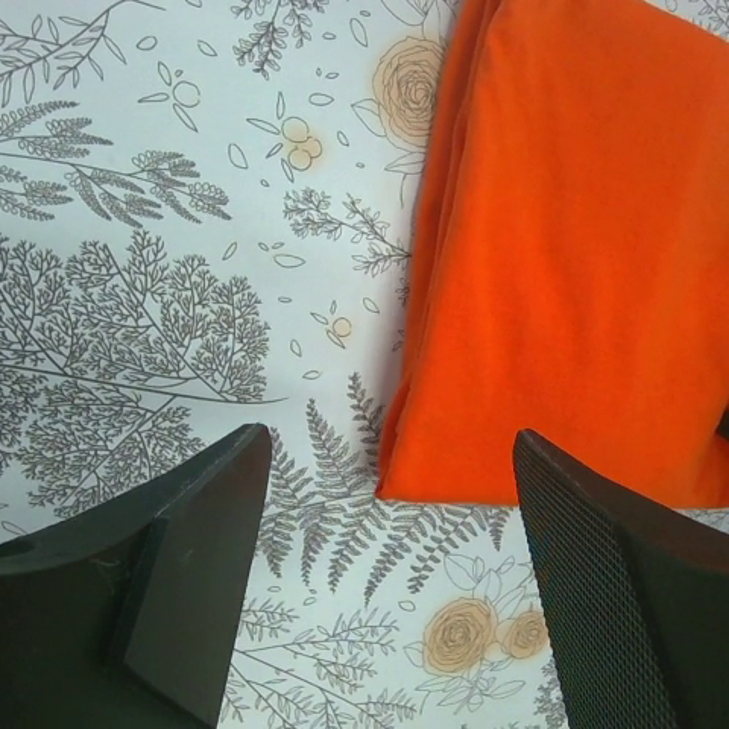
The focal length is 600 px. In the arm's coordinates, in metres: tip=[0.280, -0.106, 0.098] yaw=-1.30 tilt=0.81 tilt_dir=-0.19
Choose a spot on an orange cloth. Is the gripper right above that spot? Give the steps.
Orange cloth: at (644, 205)
Spot straight below the gripper: (295, 383)
Gap right in the picture: about 0.135 m
Gap up in the picture: about 0.068 m
Picture right, in the arm's axes = (cos(yaw), sin(yaw)) = (cos(-1.30), sin(-1.30)) = (0.267, -0.964)
Picture up, in the arm's axes = (-sin(yaw), cos(yaw)) = (0.964, 0.267)
Move = gap right * picture right + gap up * picture up = 0.135 * (0.267, -0.964) + 0.068 * (0.964, 0.267) = (0.102, -0.112) m
New position = tip + move = (0.280, -0.106) + (0.102, -0.112) = (0.382, -0.218) m
Distance to move = sqrt(0.102^2 + (-0.112)^2) = 0.151 m
Lined up (within 0.02 m)? 0.151 >= 0.02, so no
